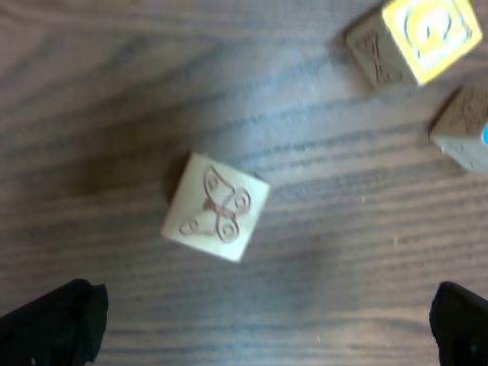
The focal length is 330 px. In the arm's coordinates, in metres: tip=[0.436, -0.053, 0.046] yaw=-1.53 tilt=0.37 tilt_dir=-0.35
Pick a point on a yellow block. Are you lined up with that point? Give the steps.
Yellow block: at (427, 37)
Spot straight below the gripper: (236, 245)
Gap right in the picture: about 0.064 m
Gap up in the picture: about 0.082 m
Picture right, in the arm's axes = (cos(yaw), sin(yaw)) = (cos(-1.53), sin(-1.53)) = (0.041, -0.999)
Picture up, in the arm's axes = (-sin(yaw), cos(yaw)) = (0.999, 0.041)
Move = gap right * picture right + gap up * picture up = 0.064 * (0.041, -0.999) + 0.082 * (0.999, 0.041) = (0.085, -0.061) m
New position = tip + move = (0.436, -0.053) + (0.085, -0.061) = (0.521, -0.114) m
Distance to move = sqrt(0.085^2 + (-0.061)^2) = 0.105 m
Lined up (within 0.02 m)? 0.105 >= 0.02, so no
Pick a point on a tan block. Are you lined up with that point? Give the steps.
Tan block: at (217, 206)
Spot straight below the gripper: (236, 245)
Gap right in the picture: about -0.009 m
Gap up in the picture: about 0.023 m
Picture right, in the arm's axes = (cos(yaw), sin(yaw)) = (cos(-1.53), sin(-1.53)) = (0.041, -0.999)
Picture up, in the arm's axes = (-sin(yaw), cos(yaw)) = (0.999, 0.041)
Move = gap right * picture right + gap up * picture up = -0.009 * (0.041, -0.999) + 0.023 * (0.999, 0.041) = (0.023, 0.010) m
New position = tip + move = (0.436, -0.053) + (0.023, 0.010) = (0.459, -0.043) m
Distance to move = sqrt(0.023^2 + 0.010^2) = 0.025 m
Lined up (within 0.02 m)? 0.025 >= 0.02, so no
